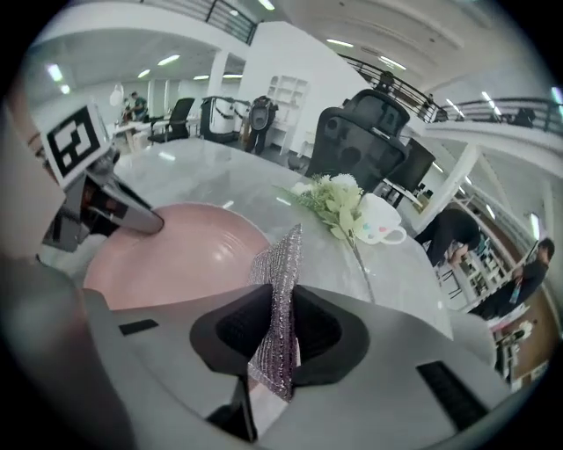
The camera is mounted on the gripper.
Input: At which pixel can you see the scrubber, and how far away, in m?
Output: (280, 264), 0.11 meters
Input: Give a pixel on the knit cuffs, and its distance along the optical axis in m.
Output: The camera can't see the knit cuffs from here.
